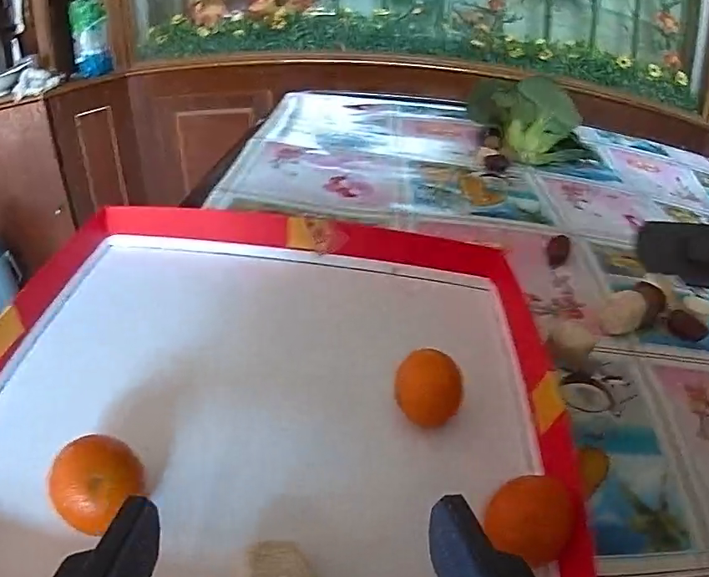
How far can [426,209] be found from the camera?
0.419 metres

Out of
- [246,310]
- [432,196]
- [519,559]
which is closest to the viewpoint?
[519,559]

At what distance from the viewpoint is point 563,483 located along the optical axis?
17.7 cm

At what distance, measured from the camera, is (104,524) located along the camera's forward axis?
5.47 inches

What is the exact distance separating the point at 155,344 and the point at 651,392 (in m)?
0.270

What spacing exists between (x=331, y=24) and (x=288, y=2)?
0.132m

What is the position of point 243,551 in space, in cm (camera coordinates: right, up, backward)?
(-3.7, -8.9, -15.6)

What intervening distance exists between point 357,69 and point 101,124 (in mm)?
726

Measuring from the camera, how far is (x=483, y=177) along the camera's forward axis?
1.628ft

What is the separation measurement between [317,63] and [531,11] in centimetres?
64.0

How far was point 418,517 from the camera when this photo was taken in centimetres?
17.7

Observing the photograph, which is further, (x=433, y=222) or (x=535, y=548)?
(x=433, y=222)

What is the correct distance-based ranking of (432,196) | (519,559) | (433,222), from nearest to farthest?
(519,559) → (433,222) → (432,196)

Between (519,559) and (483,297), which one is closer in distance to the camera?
(519,559)

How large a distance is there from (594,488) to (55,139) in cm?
146.5

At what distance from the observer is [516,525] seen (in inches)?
5.94

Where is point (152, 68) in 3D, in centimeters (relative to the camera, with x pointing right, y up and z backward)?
(-53.5, 63.5, -126.9)

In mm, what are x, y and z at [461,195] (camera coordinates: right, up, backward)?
(96, 85, -451)

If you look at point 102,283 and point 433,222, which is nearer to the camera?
point 102,283

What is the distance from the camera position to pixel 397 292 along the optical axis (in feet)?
0.999

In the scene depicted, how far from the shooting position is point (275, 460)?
7.52 inches

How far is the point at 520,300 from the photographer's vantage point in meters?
0.269

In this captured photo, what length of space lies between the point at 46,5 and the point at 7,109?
1.096 ft
